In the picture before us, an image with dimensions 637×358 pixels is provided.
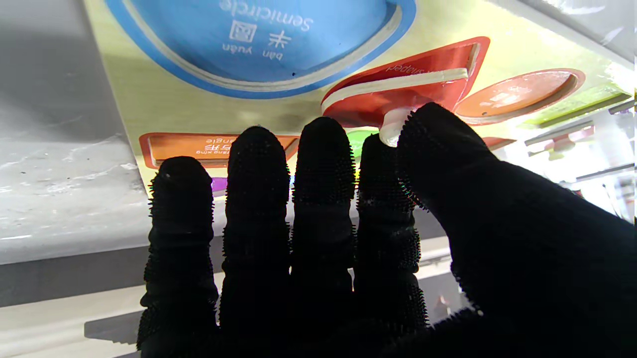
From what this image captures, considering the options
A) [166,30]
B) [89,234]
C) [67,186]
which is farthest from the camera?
[89,234]

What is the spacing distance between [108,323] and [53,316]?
0.231 feet

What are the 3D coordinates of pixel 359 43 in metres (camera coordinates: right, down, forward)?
(0.011, -0.034, 0.066)

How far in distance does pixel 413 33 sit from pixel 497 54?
3.6 cm

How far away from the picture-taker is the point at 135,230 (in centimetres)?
29.5

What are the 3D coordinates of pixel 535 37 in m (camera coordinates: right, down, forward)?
(0.063, -0.041, 0.076)

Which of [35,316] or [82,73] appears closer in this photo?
[82,73]

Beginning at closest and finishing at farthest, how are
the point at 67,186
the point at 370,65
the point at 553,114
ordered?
the point at 370,65 < the point at 67,186 < the point at 553,114

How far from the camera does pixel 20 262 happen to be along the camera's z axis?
37.4 cm

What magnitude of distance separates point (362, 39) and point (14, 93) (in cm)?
8.6

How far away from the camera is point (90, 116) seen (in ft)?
0.264

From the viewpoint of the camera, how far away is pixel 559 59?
0.300 ft

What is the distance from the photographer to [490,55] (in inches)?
3.17

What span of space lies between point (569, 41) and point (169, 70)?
11.4 cm

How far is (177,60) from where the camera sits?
0.198ft

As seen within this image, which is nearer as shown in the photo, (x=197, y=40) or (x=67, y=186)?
(x=197, y=40)

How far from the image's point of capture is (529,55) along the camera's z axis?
85mm

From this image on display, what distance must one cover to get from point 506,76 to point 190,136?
114mm

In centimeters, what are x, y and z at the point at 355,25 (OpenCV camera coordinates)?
(0.9, -3.5, 6.0)

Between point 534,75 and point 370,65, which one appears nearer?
point 370,65

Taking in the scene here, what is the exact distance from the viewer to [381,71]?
78mm

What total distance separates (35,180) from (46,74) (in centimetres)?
8.6

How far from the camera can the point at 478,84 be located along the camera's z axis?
0.098 m
